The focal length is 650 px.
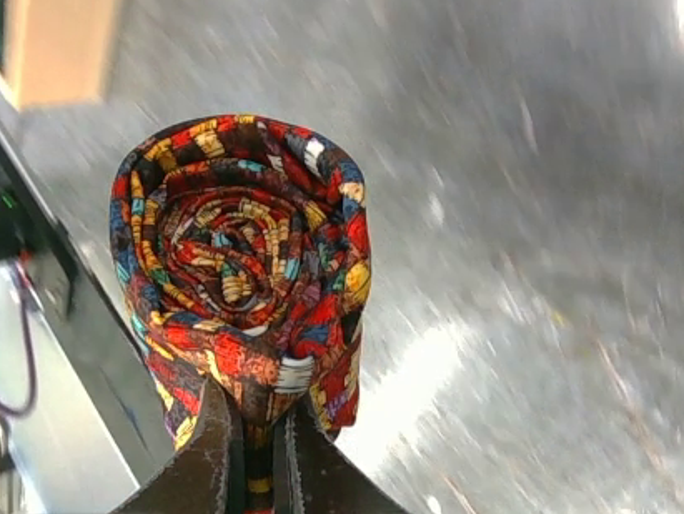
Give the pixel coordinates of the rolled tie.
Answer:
[242, 261]

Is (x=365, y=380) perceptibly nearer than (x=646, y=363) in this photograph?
No

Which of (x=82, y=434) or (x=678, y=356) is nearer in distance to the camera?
(x=678, y=356)

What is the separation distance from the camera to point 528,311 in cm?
20.7

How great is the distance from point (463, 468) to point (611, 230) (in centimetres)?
10.7

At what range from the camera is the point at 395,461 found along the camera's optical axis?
0.880ft

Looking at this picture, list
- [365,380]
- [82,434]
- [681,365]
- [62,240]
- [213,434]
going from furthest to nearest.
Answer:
[82,434] > [62,240] > [365,380] > [681,365] > [213,434]

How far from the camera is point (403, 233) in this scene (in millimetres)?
237

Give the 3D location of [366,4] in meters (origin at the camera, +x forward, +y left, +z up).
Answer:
(0.225, -0.008, 0.084)

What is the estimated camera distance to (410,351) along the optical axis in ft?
0.811

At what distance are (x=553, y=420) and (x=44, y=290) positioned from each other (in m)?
0.463

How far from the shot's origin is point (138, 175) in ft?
0.504

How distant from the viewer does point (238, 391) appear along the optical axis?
0.389 ft

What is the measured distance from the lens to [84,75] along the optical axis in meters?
0.365

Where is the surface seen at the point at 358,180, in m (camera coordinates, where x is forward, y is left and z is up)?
(0.140, -0.003, 0.016)

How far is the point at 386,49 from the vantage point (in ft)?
0.733

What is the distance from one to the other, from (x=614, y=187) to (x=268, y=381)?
114 mm

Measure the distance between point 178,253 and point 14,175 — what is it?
45.7 cm
